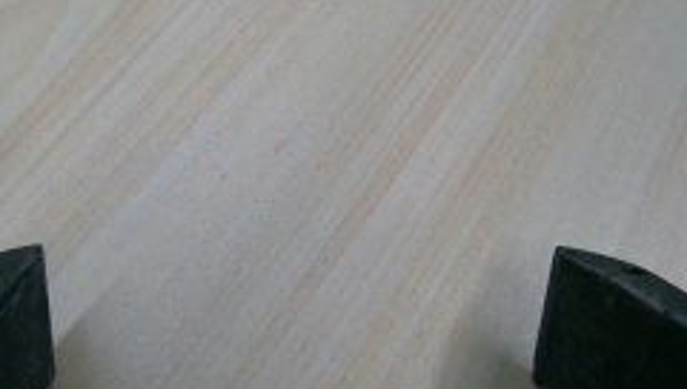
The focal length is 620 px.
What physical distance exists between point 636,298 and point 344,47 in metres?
0.087

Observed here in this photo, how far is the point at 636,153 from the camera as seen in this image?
14.0 cm

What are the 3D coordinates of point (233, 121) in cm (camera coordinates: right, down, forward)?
(-2.3, -1.5, 13.0)

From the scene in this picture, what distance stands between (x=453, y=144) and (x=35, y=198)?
0.278 feet

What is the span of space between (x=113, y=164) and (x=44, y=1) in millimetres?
50

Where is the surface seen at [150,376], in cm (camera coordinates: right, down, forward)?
(-3.3, 3.1, 10.0)

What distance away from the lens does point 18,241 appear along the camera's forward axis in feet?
0.354

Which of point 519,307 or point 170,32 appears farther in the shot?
point 170,32

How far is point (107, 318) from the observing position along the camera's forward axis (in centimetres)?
10.3

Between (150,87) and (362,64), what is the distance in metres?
0.047

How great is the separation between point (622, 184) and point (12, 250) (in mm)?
115

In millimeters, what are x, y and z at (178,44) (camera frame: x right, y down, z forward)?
(-37, -34, 139)

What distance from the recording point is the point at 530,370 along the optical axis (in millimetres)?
111

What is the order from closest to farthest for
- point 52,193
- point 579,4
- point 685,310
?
point 685,310 → point 52,193 → point 579,4

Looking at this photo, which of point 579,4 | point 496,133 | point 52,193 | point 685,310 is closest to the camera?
point 685,310

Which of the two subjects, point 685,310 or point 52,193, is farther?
point 52,193

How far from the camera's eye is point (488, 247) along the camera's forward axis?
123 mm

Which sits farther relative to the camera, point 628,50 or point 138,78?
point 628,50

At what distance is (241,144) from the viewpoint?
0.127 metres

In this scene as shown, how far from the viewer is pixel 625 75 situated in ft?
0.495

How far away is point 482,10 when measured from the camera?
0.514 ft

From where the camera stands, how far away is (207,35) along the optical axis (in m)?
0.141

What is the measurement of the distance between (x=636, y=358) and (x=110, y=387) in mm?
77
